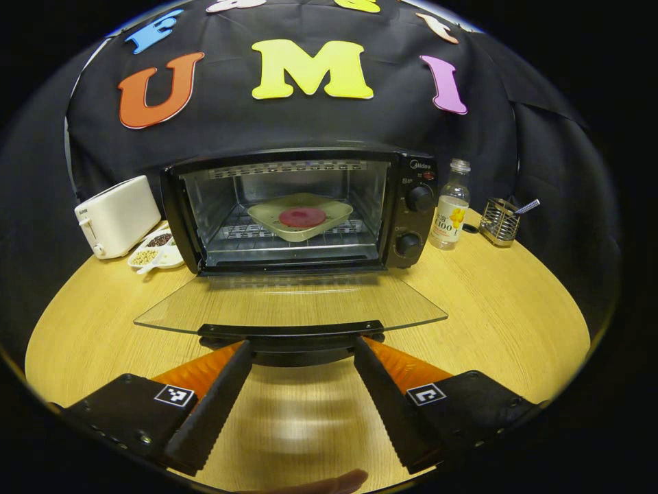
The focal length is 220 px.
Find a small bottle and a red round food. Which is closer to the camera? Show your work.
Small bottle: at (454, 197), depth ≈ 30.0 cm
Red round food: at (299, 217), depth ≈ 35.1 cm
Depths: 30.0 < 35.1
Answer: small bottle
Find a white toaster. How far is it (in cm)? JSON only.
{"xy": [119, 232], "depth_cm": 34.9}
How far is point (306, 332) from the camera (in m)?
0.148
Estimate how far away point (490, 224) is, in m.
0.368
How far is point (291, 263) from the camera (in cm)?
29.3
